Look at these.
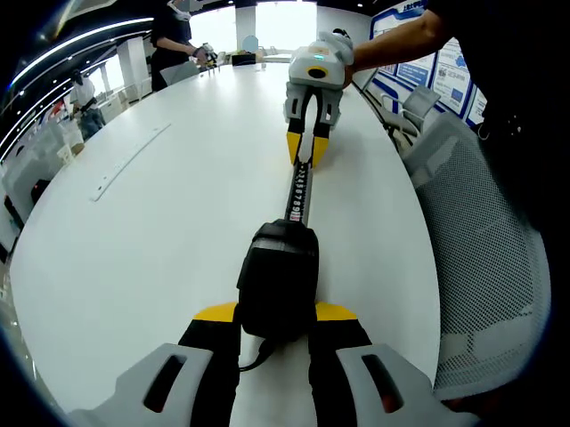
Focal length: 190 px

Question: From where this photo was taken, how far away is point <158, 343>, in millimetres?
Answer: 125 millimetres, roughly.

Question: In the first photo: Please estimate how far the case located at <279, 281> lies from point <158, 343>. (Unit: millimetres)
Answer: Somewhere around 156 millimetres.

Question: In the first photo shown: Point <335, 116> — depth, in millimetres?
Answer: Depth: 245 millimetres.

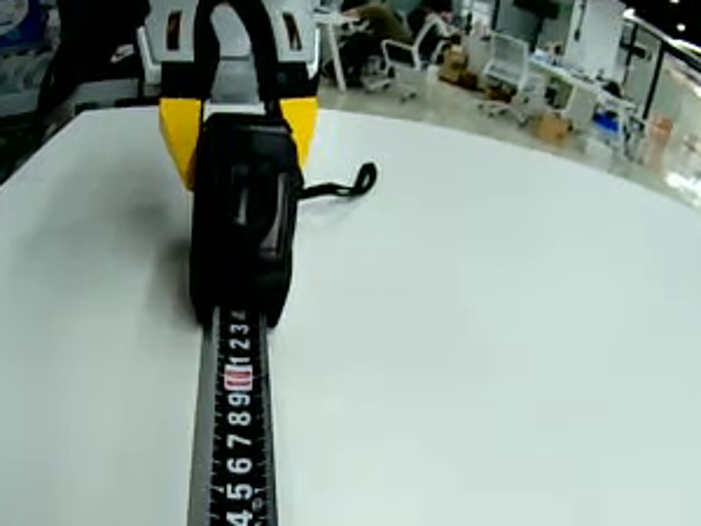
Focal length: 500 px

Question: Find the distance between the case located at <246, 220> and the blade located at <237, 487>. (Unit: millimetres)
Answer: They're about 110 millimetres apart.

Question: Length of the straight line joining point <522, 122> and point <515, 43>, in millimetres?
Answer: Somewhere around 712 millimetres.

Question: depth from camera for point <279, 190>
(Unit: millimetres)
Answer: Estimated at 210 millimetres.

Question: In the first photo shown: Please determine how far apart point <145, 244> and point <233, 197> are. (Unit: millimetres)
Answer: approx 135 millimetres

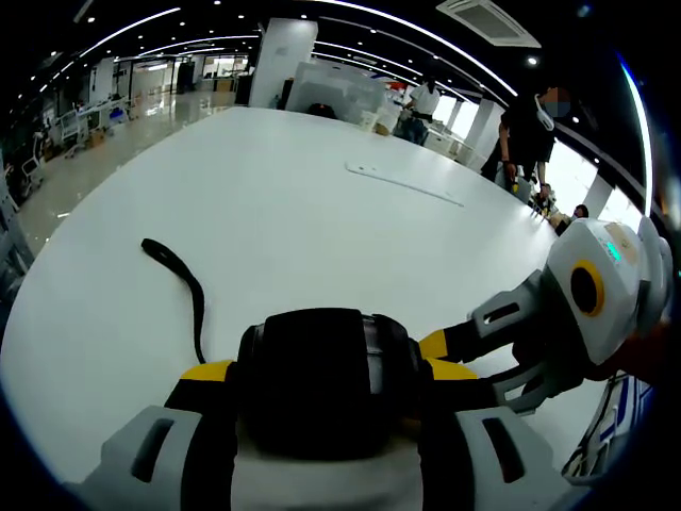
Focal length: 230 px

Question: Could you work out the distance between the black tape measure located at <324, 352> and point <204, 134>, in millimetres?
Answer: Somewhere around 581 millimetres.

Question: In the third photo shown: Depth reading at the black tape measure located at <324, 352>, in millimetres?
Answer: I'd estimate 71 millimetres.

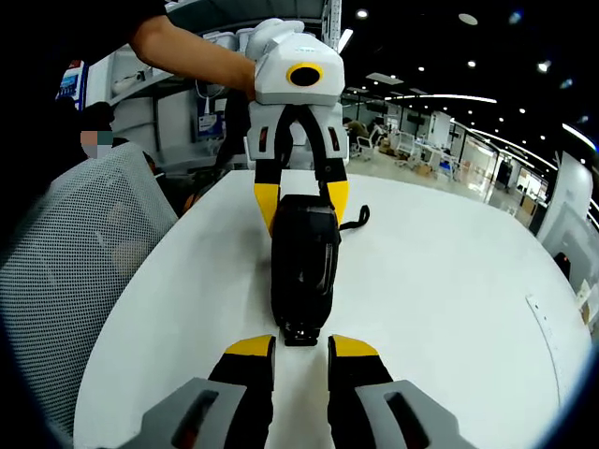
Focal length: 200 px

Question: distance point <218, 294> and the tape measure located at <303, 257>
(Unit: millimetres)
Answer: Approximately 97 millimetres.

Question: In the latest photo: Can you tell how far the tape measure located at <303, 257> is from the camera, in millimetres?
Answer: Estimated at 126 millimetres.

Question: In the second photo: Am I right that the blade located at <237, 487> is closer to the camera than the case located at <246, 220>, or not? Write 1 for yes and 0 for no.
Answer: 1

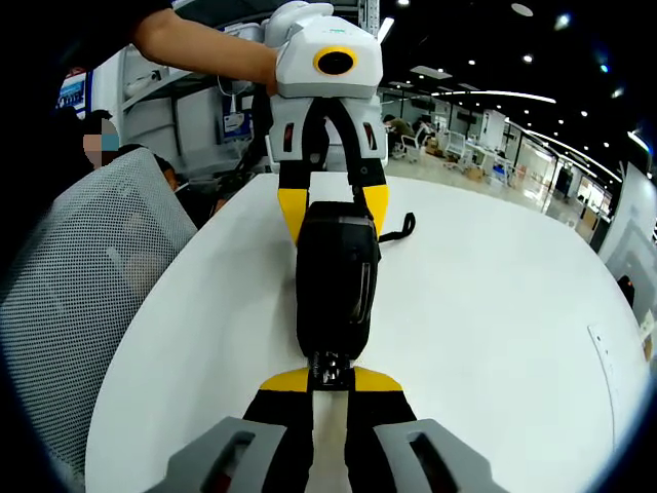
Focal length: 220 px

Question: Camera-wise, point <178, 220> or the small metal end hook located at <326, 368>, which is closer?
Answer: The small metal end hook located at <326, 368> is closer.

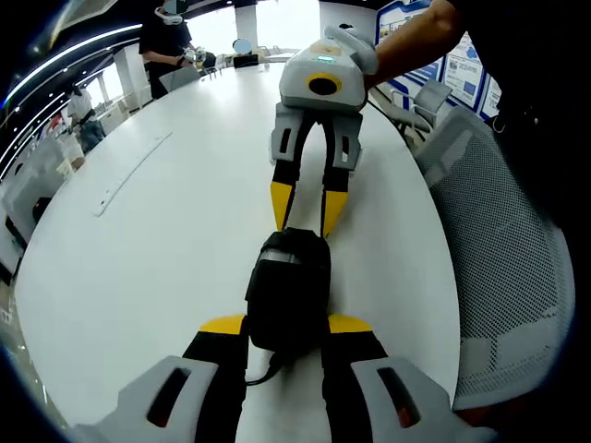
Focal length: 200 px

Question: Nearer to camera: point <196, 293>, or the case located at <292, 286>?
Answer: It's the case located at <292, 286>.

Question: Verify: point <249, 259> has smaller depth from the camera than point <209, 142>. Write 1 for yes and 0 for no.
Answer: 1

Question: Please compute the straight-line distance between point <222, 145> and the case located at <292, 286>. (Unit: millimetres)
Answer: I get 337 millimetres.

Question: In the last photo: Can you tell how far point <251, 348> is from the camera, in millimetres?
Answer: Roughly 143 millimetres.

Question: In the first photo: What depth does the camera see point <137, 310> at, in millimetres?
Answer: Looks like 141 millimetres.

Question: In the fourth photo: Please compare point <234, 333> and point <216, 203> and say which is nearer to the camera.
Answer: Pretty sure it's point <234, 333>.

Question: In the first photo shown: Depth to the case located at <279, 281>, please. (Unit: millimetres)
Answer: That's 92 millimetres.

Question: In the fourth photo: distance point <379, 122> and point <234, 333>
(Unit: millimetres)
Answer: About 5627 millimetres.

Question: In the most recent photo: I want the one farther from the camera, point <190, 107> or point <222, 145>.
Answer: Point <190, 107>, by depth.

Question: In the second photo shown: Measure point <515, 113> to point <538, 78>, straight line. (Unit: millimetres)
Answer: About 407 millimetres, straight-line.

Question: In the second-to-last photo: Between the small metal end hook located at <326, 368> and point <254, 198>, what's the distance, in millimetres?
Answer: ~321 millimetres

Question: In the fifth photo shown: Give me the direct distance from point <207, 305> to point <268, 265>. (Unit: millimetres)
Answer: Approximately 75 millimetres.

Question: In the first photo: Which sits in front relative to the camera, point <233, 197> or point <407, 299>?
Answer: The nearer one is point <407, 299>.

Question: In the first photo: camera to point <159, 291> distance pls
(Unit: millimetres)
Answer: About 160 millimetres from the camera.

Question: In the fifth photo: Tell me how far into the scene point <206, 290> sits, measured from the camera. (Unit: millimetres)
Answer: Close to 184 millimetres.

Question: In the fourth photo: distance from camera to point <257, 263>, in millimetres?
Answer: Estimated at 208 millimetres.

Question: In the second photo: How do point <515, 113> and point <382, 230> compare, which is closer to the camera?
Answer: That would be point <382, 230>.

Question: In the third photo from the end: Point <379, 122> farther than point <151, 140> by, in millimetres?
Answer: My estimate is 2829 millimetres.

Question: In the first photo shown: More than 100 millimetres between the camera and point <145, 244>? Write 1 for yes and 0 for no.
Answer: 1

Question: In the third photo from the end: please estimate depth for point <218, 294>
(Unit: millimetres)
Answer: I'd estimate 167 millimetres.

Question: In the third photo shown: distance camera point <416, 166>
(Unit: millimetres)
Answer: I'd say 597 millimetres.

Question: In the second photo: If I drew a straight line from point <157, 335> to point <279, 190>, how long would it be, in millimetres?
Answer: About 83 millimetres apart.

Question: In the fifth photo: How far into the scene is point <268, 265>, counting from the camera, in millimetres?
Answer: Maybe 217 millimetres.

